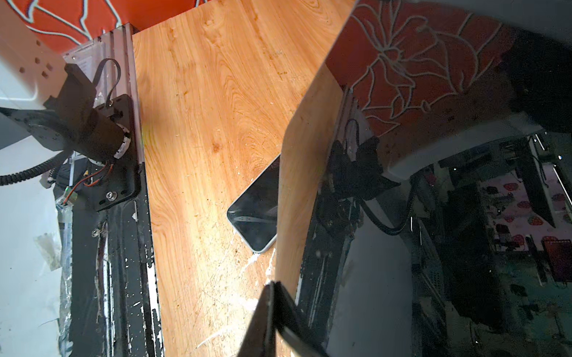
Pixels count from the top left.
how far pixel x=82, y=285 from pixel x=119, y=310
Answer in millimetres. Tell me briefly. That's roughly 67 millimetres.
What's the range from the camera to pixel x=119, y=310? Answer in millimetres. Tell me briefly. 327 millimetres.
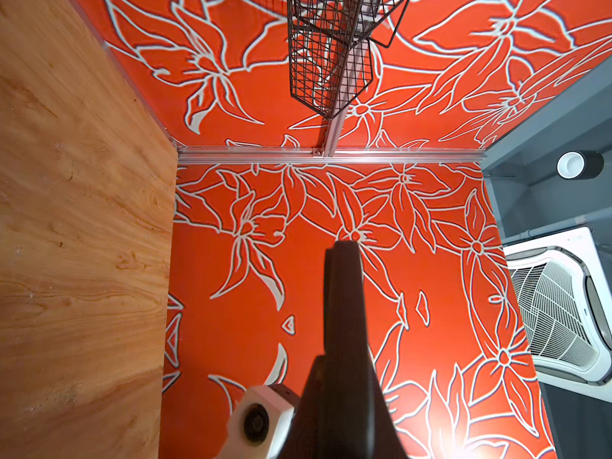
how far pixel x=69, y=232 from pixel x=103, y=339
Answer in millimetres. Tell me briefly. That's roughly 145 millimetres.
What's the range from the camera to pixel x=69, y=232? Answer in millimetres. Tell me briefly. 337 millimetres.
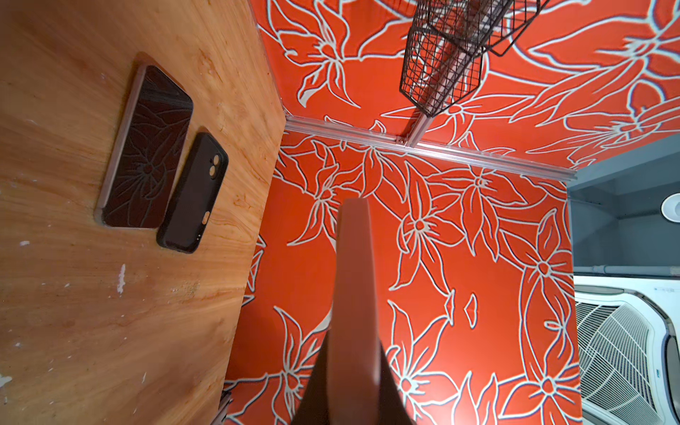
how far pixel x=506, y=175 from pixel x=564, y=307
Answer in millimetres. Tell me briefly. That's roughly 398 millimetres.
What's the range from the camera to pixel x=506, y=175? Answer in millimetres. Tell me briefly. 780 millimetres.
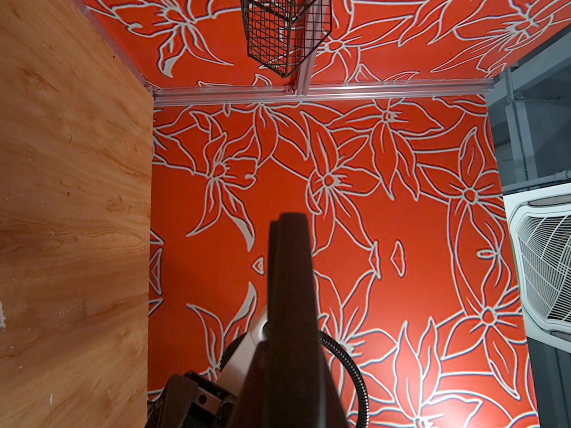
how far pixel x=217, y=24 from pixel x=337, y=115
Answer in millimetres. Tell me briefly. That's roughly 398 millimetres.
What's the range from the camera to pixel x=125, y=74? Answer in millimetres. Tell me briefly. 579 millimetres.
